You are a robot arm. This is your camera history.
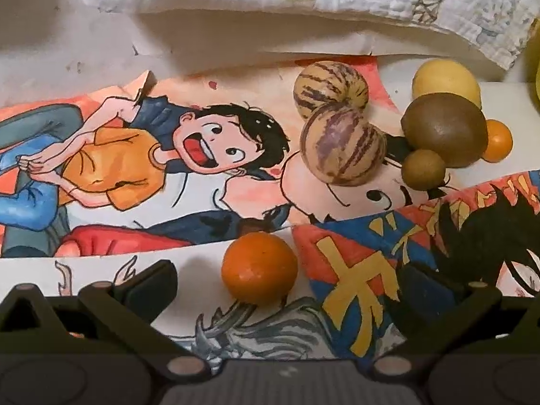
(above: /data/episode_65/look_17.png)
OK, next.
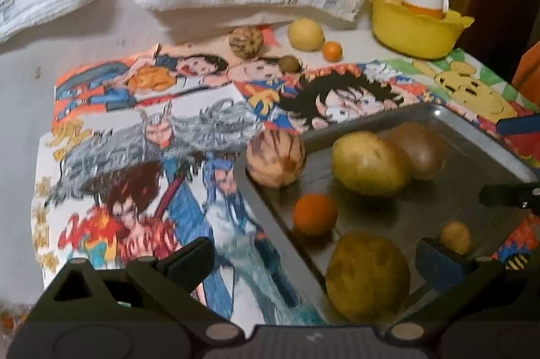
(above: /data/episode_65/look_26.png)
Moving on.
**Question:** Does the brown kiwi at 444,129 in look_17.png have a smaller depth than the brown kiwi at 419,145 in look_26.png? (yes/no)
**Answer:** yes

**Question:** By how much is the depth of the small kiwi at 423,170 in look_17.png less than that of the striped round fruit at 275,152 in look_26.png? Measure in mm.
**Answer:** 37 mm

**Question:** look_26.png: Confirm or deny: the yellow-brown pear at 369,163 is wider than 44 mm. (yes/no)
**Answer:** yes

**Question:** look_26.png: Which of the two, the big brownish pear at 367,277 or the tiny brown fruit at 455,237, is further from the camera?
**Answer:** the tiny brown fruit

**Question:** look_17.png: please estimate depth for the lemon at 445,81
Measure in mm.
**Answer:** 256 mm

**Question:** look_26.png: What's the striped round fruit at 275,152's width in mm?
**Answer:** 50 mm

